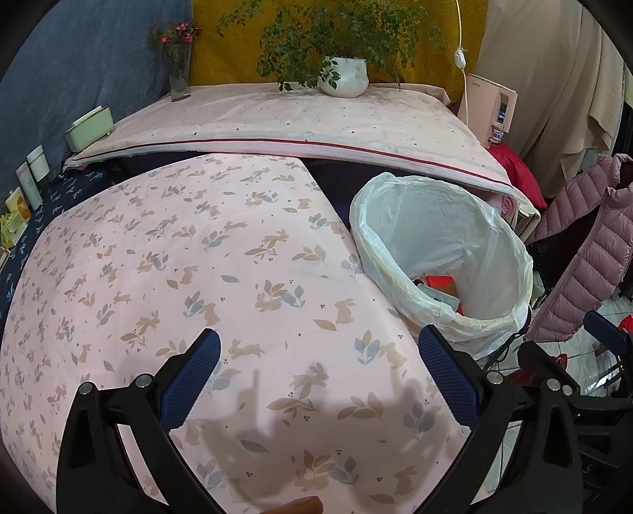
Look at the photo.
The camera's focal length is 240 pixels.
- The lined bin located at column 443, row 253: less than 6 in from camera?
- No
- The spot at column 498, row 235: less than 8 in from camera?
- No
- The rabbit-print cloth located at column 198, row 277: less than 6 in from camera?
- No
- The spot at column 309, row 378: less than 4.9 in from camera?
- No
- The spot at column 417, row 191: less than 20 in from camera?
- Yes
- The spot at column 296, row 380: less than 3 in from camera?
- No
